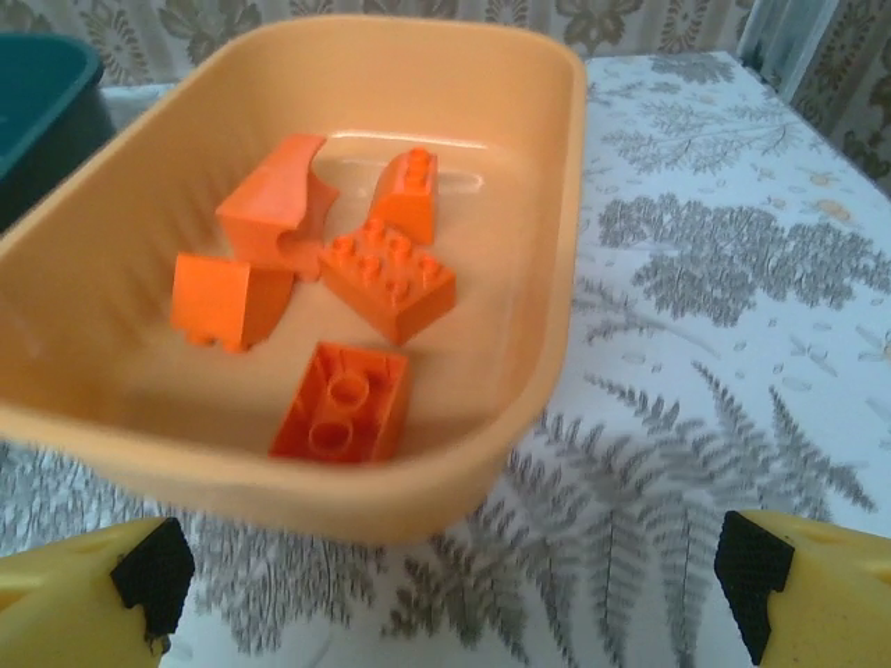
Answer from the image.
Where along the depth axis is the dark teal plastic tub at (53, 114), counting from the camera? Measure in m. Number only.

0.205

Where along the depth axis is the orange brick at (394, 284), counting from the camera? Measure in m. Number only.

0.201

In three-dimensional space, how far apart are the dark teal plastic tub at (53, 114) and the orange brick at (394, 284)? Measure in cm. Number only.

14.6

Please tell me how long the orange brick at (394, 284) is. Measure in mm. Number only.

50

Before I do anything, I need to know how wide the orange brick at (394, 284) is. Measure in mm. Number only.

33

